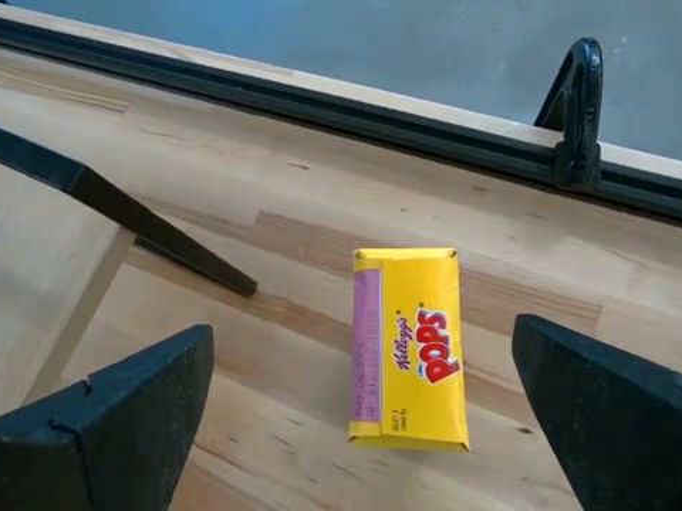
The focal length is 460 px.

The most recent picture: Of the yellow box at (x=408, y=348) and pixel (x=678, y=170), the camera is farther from pixel (x=678, y=170).
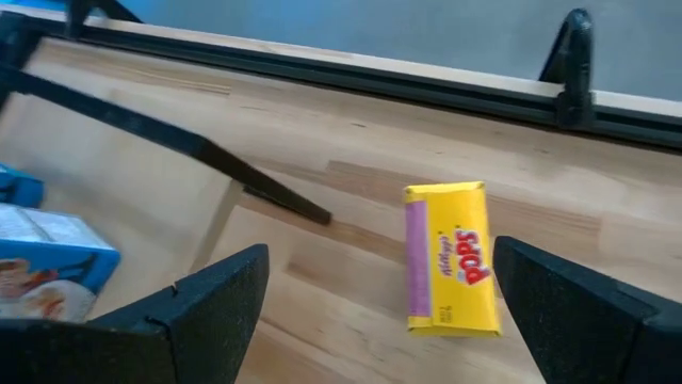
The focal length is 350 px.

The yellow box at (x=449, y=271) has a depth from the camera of 0.161 m.
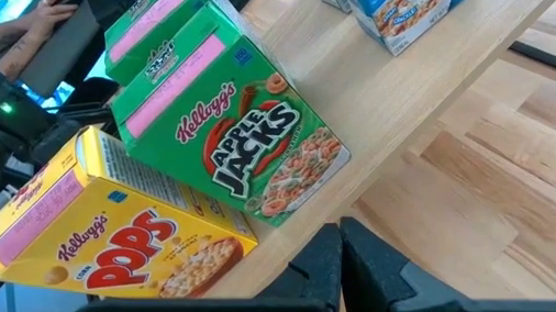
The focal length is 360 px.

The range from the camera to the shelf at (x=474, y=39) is 0.225 m.
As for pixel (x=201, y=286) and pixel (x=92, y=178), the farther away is pixel (x=201, y=286).
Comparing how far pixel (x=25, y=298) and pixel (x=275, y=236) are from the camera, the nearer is pixel (x=275, y=236).
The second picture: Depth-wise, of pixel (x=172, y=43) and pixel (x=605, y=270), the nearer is pixel (x=605, y=270).
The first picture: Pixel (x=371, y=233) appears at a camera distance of 0.315 m.
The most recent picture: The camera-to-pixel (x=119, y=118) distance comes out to 0.166 m.
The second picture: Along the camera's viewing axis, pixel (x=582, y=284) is 0.071 m out.
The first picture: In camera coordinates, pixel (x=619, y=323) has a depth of 0.279 m.
